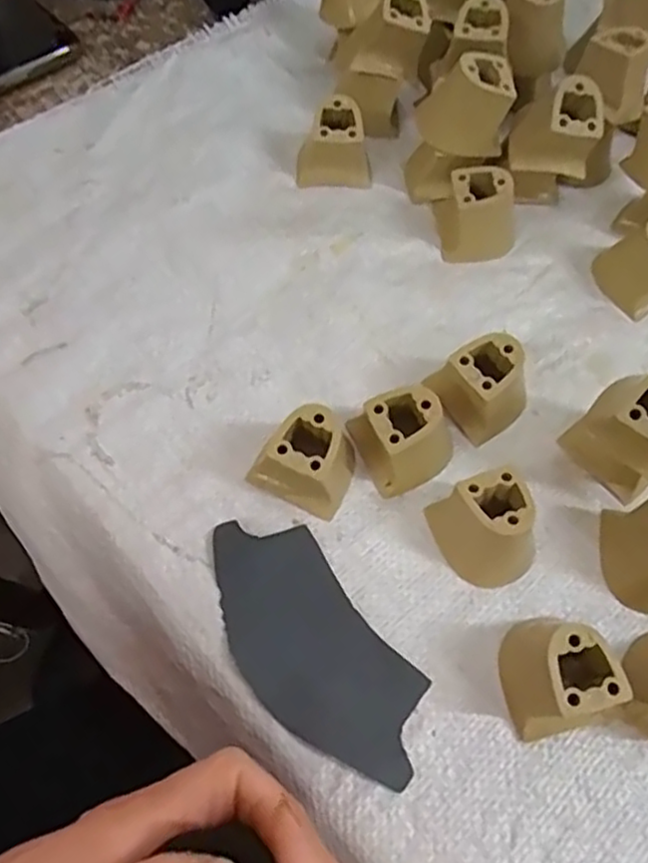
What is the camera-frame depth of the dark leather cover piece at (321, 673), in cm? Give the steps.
Edge pixels: (214, 528), (412, 777)
Actual span parallel to the image plane ≈ 13.3 cm
Span in pixels = √((412 − 214)² + (777 − 528)²) = 318 px
Focal length ≈ 670 px
Depth = focal length × actual span / span in pixels = 670 × 13.3 / 318 = 28.0 cm
